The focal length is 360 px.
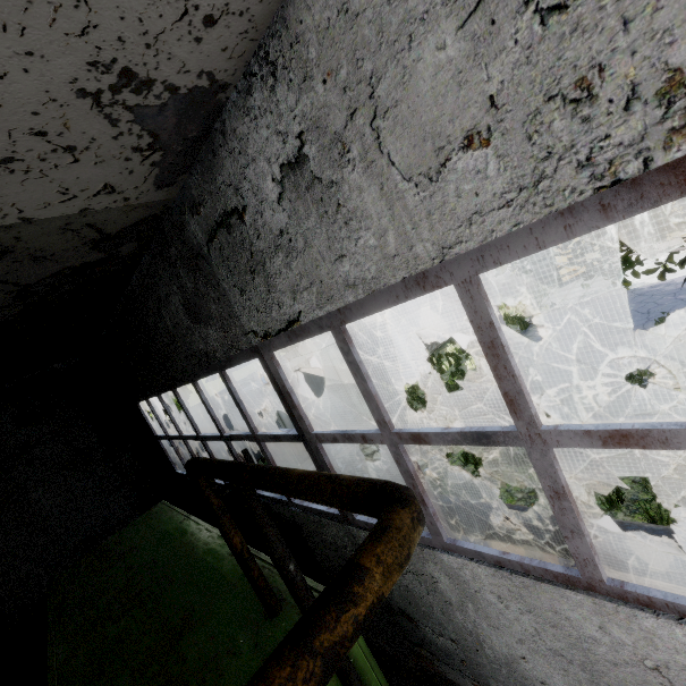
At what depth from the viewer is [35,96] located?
2031 mm

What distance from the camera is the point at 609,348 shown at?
11.5 m

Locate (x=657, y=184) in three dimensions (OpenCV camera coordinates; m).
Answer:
(1.27, -0.64, 1.44)

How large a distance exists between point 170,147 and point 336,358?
13.5 meters

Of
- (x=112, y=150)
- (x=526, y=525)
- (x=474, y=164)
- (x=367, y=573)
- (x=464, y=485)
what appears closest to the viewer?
(x=367, y=573)

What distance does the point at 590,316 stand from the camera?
1473cm

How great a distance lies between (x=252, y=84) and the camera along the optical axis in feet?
8.47

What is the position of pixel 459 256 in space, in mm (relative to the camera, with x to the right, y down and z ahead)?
(689, -508, 2126)

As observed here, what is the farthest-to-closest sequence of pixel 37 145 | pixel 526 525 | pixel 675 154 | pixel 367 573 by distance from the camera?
1. pixel 526 525
2. pixel 37 145
3. pixel 675 154
4. pixel 367 573

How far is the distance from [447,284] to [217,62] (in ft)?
6.86

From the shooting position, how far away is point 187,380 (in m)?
6.40

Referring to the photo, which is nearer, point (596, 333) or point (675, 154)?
point (675, 154)

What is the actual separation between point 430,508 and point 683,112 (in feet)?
10.3

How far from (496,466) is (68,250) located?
8663 millimetres

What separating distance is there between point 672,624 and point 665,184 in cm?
252

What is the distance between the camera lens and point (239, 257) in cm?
361

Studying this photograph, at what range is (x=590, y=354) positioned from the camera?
11.7 metres

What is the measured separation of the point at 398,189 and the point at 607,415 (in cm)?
848

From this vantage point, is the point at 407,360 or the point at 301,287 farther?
the point at 407,360

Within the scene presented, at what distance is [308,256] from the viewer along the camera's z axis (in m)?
2.93

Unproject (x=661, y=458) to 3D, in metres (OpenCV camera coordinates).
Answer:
(5.90, 2.14, 6.63)

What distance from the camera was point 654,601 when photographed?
221 centimetres

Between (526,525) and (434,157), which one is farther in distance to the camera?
(526,525)
